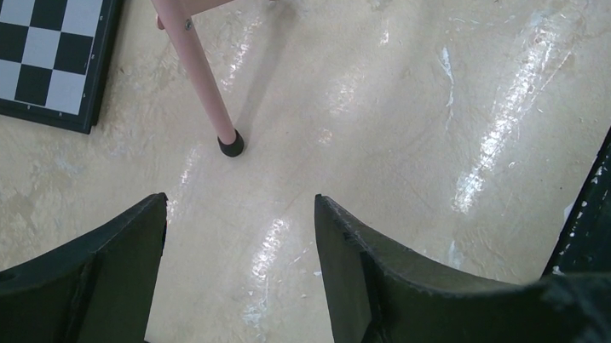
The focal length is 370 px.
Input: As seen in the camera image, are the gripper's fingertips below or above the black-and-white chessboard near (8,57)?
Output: In the camera image, the gripper's fingertips are below the black-and-white chessboard near (8,57).
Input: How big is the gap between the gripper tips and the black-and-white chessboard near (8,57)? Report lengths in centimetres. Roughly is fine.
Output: Close to 32 centimetres.
